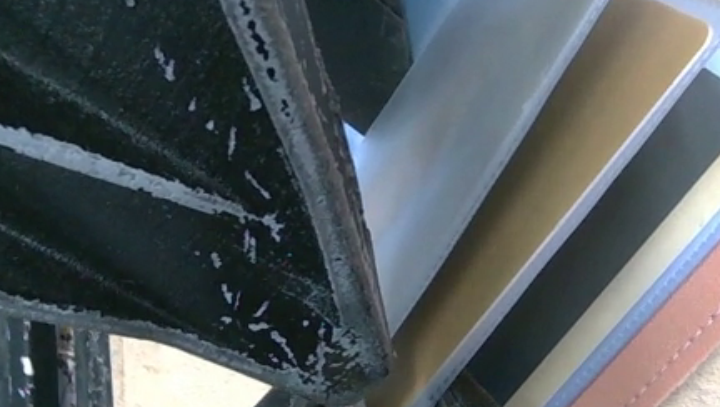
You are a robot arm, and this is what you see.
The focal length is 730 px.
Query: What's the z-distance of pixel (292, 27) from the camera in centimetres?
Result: 7.0 centimeters
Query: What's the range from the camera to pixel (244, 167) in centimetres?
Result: 8.0 centimeters
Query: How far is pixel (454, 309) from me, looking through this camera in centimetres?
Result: 11.7 centimeters
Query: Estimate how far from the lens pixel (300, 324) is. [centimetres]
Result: 9.4 centimeters
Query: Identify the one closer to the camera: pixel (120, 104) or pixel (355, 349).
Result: pixel (120, 104)
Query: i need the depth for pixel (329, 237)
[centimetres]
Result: 8.5 centimeters
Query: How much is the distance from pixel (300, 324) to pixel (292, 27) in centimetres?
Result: 4.0 centimeters
